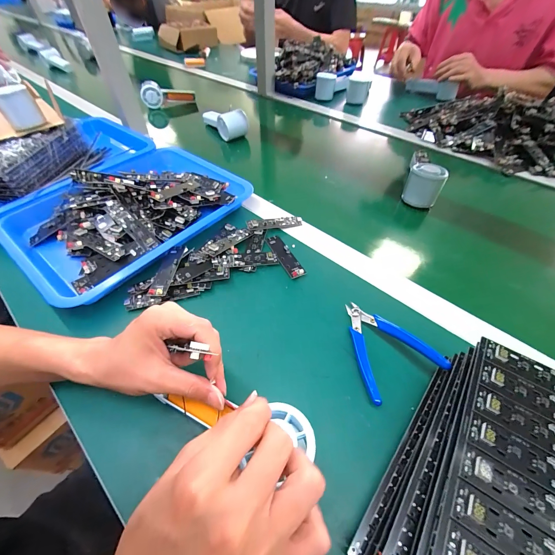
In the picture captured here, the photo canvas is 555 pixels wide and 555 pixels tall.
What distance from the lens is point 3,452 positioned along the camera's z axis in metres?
0.571

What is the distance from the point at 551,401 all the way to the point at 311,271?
10.40 inches

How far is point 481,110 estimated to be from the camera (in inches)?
24.33

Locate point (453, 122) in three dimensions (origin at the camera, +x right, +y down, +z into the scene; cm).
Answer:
(40.8, -36.0, 62.9)

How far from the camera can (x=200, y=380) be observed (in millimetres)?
225

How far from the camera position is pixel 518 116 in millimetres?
590

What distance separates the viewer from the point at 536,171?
1.803 ft

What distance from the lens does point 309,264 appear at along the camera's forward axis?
1.295 feet

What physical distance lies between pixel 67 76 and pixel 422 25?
139.6cm

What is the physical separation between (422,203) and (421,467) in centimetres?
41.3

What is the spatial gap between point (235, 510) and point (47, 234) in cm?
47.6

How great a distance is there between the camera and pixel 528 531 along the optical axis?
0.545 ft

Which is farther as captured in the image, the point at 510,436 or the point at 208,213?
the point at 208,213

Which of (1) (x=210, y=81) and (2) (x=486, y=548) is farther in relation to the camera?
(1) (x=210, y=81)

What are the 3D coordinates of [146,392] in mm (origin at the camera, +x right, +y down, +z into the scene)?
(-107, 94, 221)

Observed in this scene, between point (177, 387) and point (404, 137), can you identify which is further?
point (404, 137)

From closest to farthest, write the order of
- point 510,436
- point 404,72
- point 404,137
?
point 510,436
point 404,137
point 404,72

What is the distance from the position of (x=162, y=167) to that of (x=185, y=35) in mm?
1157

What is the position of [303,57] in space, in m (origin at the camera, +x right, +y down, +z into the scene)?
(0.083, -0.696, 0.857)

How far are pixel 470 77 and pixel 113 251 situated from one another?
986 mm

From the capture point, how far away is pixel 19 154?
0.458 m

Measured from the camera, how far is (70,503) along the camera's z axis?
37.2 centimetres

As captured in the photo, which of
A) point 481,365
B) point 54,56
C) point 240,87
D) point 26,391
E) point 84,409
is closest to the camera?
point 481,365
